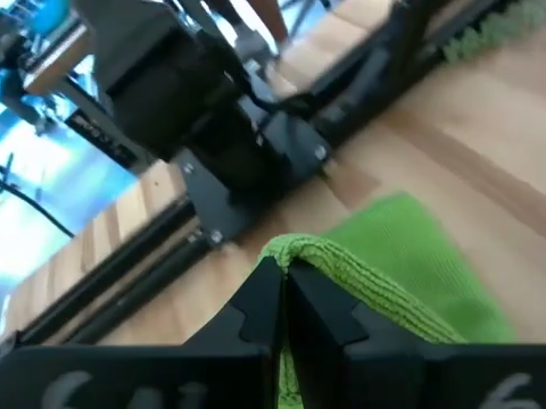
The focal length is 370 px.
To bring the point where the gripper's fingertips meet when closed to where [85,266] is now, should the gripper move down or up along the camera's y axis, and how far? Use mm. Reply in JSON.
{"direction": "down", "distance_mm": 54}

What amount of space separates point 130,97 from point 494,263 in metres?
0.23

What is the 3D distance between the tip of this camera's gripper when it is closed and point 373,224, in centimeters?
14.7

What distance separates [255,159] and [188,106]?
75 millimetres

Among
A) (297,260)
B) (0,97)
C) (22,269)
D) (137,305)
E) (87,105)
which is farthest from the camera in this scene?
(0,97)

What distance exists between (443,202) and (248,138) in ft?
0.47

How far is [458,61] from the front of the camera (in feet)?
0.98

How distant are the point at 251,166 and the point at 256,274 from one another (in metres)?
0.21

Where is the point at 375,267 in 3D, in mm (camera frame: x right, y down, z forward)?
(62, 38, 228)

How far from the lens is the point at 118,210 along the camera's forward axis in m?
0.45

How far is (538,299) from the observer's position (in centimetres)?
19.1

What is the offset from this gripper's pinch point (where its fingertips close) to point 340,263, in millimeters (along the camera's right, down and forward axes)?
(18, -3, 1)

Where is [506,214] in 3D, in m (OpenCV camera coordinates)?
(0.133, 0.006, 0.220)

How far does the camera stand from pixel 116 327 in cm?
34.1

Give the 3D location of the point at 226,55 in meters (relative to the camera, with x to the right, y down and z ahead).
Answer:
(-0.030, -0.096, 0.235)

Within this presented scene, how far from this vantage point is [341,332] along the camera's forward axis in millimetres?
63

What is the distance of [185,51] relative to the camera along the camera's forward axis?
0.22 metres

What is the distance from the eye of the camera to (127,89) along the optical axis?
0.22m

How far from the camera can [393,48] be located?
280 mm

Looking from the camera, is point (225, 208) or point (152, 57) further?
point (225, 208)

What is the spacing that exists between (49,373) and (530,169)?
0.858 feet

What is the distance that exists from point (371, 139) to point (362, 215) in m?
0.08

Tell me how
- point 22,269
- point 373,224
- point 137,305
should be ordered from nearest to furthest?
1. point 373,224
2. point 137,305
3. point 22,269

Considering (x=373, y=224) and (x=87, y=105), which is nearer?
(x=373, y=224)

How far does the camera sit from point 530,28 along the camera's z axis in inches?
11.01

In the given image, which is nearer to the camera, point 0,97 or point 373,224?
point 373,224

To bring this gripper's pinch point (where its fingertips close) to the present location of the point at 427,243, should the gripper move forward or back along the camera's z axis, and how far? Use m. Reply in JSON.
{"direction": "forward", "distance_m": 0.115}
